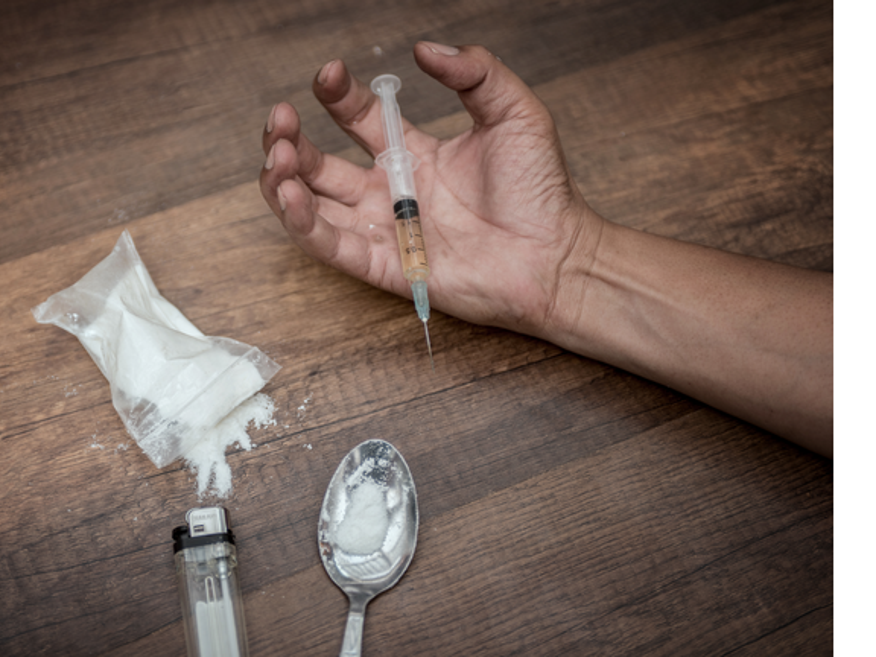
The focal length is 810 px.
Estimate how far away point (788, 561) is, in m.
0.32
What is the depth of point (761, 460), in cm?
33.3
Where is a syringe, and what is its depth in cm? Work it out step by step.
Pixel: (403, 196)
Endpoints: (385, 75), (431, 367)
Apparent span = √((431 - 385)² + (367 - 75)²) = 296 px
Physical span ≈ 12.9 cm
Depth = focal length × physical span / apparent span = 810 × 12.9 / 296 = 35.3 cm
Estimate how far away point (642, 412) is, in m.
0.34
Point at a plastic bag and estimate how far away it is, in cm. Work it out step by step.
Pixel: (154, 356)
Endpoints: (81, 280), (224, 417)
Apparent span = √((224 - 81)² + (417 - 280)²) = 198 px
Physical span ≈ 8.0 cm
Depth = focal length × physical span / apparent span = 810 × 8.0 / 198 = 32.7 cm
